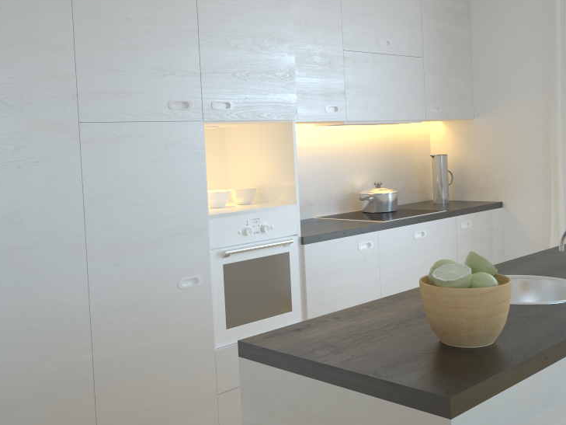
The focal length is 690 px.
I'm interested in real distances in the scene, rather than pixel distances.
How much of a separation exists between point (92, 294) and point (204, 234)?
588mm

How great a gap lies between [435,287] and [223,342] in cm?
186

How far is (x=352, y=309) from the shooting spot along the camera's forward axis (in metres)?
1.95

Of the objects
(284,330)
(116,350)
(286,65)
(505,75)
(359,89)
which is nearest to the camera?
(284,330)

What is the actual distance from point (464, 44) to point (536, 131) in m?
0.81

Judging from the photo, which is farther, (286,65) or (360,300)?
(360,300)

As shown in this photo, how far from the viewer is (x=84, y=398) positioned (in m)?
2.74

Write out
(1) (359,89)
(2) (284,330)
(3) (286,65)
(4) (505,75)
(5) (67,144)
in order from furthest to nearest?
1. (4) (505,75)
2. (1) (359,89)
3. (3) (286,65)
4. (5) (67,144)
5. (2) (284,330)

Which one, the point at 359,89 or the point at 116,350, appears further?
the point at 359,89

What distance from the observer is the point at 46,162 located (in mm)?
2586

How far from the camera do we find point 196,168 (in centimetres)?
306

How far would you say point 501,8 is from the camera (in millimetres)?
4731

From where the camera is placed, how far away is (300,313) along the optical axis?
357 centimetres

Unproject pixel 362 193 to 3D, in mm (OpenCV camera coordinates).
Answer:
(528, -124, 4542)

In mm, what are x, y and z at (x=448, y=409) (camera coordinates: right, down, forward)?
(298, 355, 1266)

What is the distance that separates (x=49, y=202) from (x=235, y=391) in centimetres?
128

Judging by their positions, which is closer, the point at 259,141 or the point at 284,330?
the point at 284,330

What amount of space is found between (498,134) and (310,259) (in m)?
2.05

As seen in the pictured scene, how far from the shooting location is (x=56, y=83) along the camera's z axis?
259 centimetres

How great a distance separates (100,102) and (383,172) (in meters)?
2.63

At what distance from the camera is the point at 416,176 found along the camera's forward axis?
517 cm

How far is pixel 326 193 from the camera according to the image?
4505 millimetres

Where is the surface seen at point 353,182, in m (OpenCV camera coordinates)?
(0.48, -0.20, 4.69)
